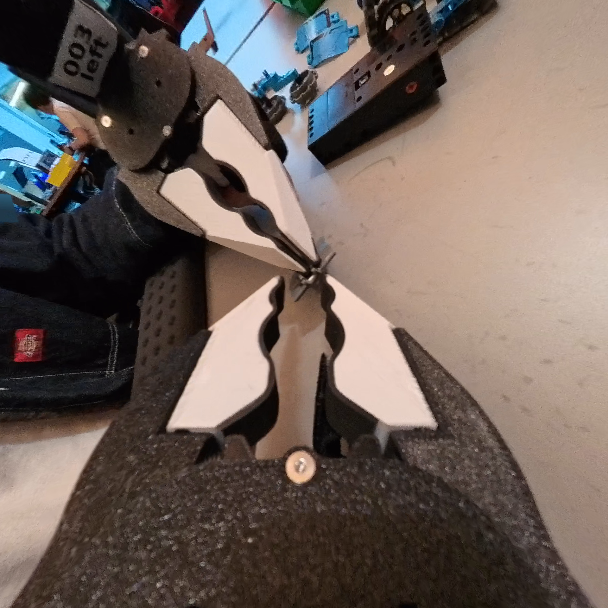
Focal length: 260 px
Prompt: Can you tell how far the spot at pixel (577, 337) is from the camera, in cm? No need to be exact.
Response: 10 centimetres

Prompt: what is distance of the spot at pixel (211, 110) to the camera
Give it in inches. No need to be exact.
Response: 6 inches

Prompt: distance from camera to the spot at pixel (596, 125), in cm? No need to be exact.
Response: 12 centimetres

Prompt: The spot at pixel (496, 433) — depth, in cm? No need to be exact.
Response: 6 centimetres

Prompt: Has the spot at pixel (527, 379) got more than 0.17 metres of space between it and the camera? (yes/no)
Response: No

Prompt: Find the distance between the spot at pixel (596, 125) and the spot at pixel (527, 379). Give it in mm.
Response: 130 millimetres

